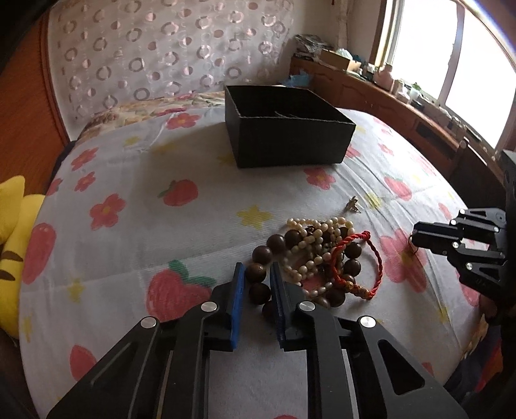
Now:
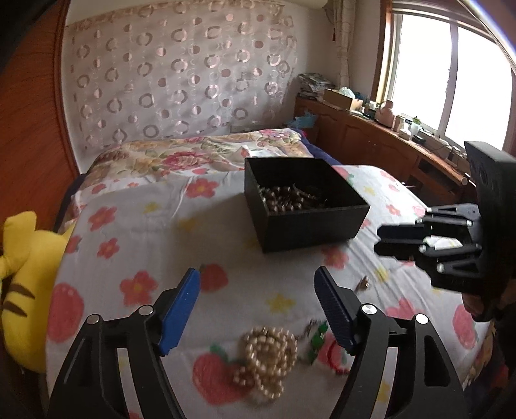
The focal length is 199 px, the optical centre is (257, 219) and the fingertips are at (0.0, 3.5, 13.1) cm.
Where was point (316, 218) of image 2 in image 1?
[295, 128]
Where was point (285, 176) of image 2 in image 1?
[267, 102]
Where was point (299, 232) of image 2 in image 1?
[277, 143]
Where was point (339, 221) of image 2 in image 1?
[321, 136]
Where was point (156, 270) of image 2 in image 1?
[126, 192]
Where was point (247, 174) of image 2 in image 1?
[225, 97]
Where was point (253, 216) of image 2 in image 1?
[231, 136]
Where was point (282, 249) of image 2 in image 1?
[260, 165]
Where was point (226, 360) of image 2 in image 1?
[185, 278]
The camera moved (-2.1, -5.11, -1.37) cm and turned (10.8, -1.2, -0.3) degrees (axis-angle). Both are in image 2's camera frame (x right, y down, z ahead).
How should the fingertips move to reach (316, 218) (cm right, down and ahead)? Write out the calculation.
Same point in image 1: (295, 128)
Lens distortion: too large to triangulate
Depth by eye ≈ 19.6 cm
Right of the camera ≈ 6.0 cm
Down from the camera ≈ -0.1 cm
From the fingertips = (right, down, depth) − fingertips = (6.0, -0.1, 19.6) − (0.0, 3.5, 13.1) = (6.0, -3.6, 6.5) cm
Between the fingers? no
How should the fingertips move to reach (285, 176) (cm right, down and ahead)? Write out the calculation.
Same point in image 1: (267, 102)
Lens distortion: too large to triangulate
Depth by eye ≈ 29.7 cm
Right of the camera ≈ 4.3 cm
Down from the camera ≈ -6.6 cm
From the fingertips = (right, down, depth) − fingertips = (4.3, -6.6, 29.7) − (0.0, 3.5, 13.1) = (4.3, -10.1, 16.6) cm
Between the fingers? no
